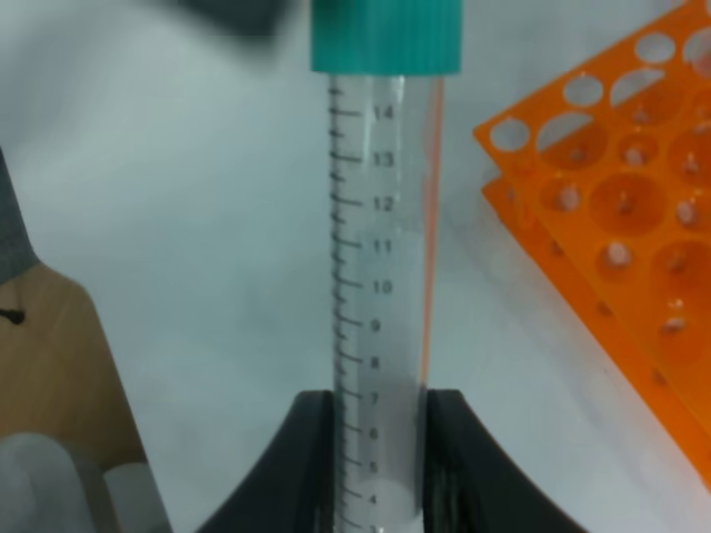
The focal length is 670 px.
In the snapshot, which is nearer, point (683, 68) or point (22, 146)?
point (683, 68)

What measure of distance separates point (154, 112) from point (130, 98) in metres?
0.024

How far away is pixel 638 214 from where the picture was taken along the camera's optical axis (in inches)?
11.09

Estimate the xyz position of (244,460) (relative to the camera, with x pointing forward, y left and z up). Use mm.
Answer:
(326, 54, -92)

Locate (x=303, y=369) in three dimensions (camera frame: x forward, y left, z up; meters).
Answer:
(0.336, 0.027, -0.051)

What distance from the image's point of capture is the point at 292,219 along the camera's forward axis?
37.0cm

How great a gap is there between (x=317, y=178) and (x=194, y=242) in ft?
0.256

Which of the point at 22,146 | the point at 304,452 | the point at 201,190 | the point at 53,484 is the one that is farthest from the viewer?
the point at 53,484

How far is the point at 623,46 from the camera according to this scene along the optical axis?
0.298 meters

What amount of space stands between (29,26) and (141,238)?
21.3 cm

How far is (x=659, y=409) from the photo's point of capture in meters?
0.281

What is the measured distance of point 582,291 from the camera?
12.25 inches

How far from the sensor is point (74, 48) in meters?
0.466

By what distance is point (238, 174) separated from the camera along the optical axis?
0.391 meters

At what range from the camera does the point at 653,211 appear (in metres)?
0.273

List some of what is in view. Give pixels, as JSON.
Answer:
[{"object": "tube", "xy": [379, 254]}]

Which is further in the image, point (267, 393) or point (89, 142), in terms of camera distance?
point (89, 142)

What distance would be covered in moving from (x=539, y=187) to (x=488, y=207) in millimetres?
66
